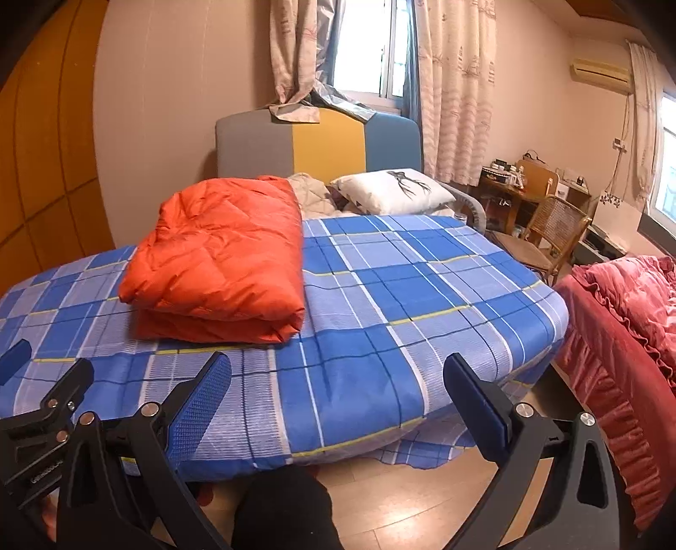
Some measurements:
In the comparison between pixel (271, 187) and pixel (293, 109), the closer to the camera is pixel (271, 187).
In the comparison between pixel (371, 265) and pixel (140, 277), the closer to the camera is pixel (140, 277).
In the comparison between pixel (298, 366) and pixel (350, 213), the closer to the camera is pixel (298, 366).
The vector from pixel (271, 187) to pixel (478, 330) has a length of 44 cm.
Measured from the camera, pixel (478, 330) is 38 cm away.
